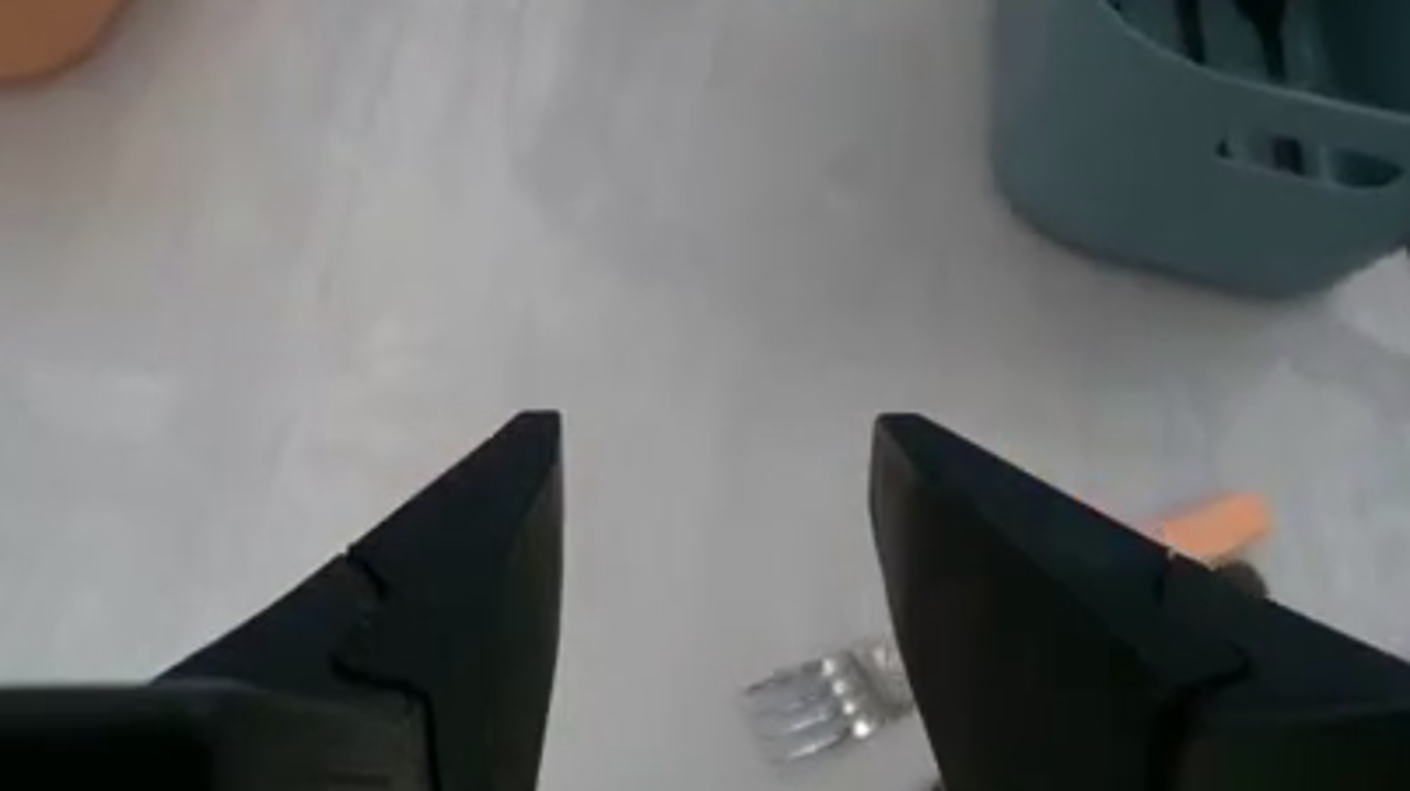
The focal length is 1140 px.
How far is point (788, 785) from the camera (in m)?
0.356
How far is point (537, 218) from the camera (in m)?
0.458
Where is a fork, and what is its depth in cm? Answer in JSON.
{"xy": [820, 708], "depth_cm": 37.0}
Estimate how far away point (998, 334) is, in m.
0.456
